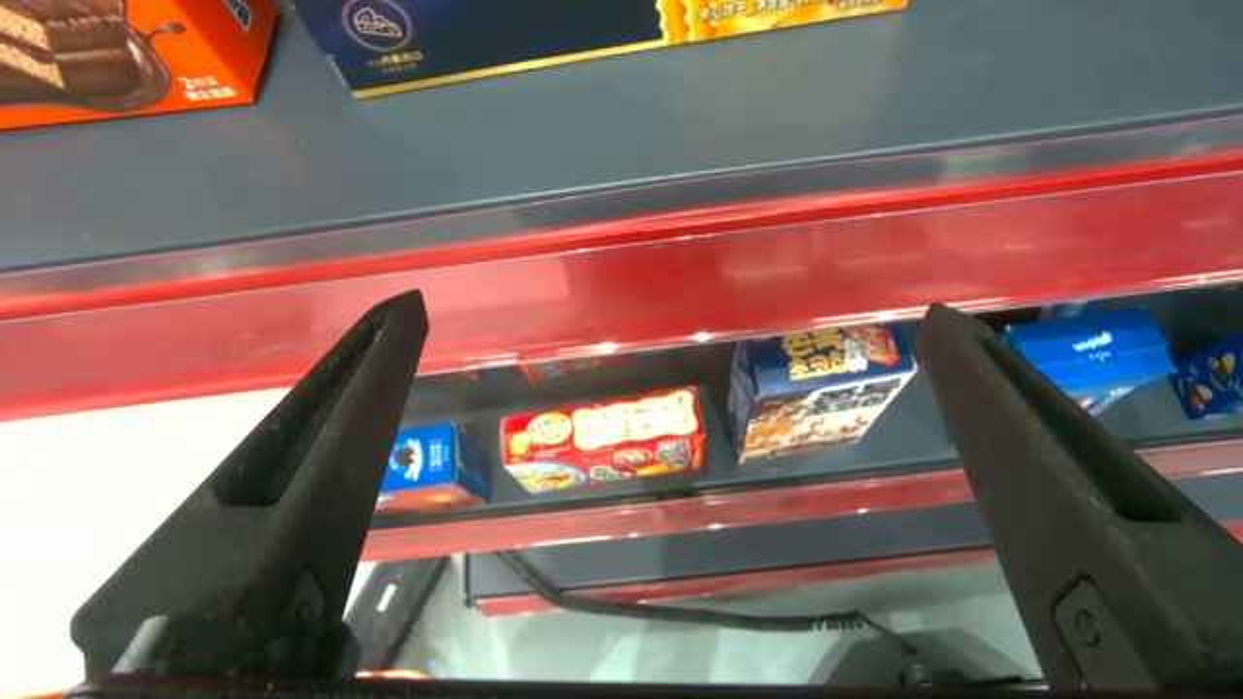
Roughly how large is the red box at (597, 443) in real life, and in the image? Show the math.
Actual size ~ 14.5 cm
Edge pixels: (503, 459), (704, 426)
Apparent size = sqrt((704 - 503)**2 + (459 - 426)**2) = 204 px
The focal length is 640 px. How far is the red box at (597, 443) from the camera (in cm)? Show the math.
Distance from the camera = focal length * actual size / apparent size = 640 * 14.5 / 204 = 45.5 cm
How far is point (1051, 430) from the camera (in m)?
0.092
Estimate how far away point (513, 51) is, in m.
0.167
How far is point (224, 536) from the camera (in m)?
0.074
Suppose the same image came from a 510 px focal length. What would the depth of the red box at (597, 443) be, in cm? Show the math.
Distance from the camera = focal length * actual size / apparent size = 510 * 14.5 / 204 = 36.2 cm
